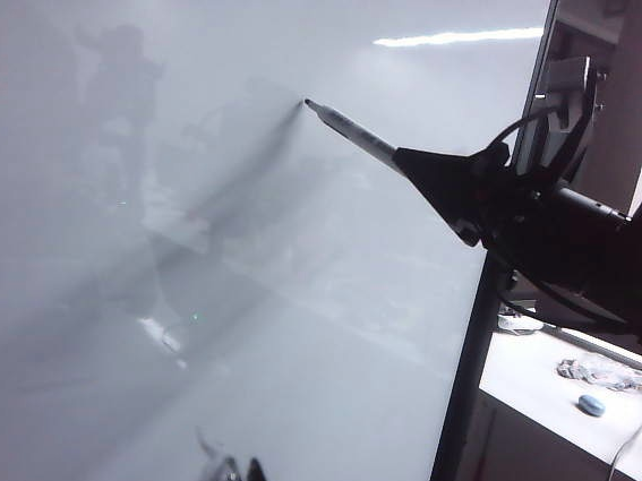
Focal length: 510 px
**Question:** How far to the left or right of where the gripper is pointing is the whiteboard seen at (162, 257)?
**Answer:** left 9.5 cm

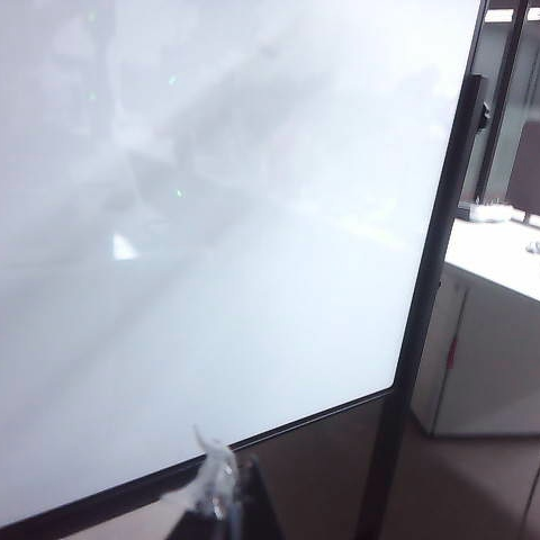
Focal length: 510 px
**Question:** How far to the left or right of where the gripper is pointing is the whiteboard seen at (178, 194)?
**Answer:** left 9.7 cm

